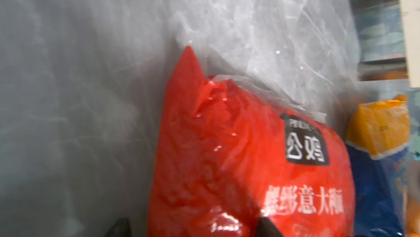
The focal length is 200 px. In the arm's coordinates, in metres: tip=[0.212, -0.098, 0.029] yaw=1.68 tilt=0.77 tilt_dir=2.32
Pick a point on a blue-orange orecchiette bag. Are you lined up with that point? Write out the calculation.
Blue-orange orecchiette bag: pixel (378, 131)
Spot straight below the gripper: (193, 232)
Offset right in the image ≈ 0.233 m
Offset up in the image ≈ 0.028 m
Image right, in the arm's axes = (cos(yaw), sin(yaw)) = (cos(1.68), sin(1.68)) = (-0.109, 0.994)
Image up, in the arm's axes = (-sin(yaw), cos(yaw)) = (-0.994, -0.109)
Move = offset right · image right + offset up · image up = 0.233 · (-0.109, 0.994) + 0.028 · (-0.994, -0.109) = (-0.053, 0.229) m
Goal = tip + move = (0.212, -0.098) + (-0.053, 0.229) = (0.159, 0.131) m
Distance to move = √((-0.053)² + 0.229²) = 0.235 m
Lined up (within 0.02 m)? 0.235 ≥ 0.02, so no
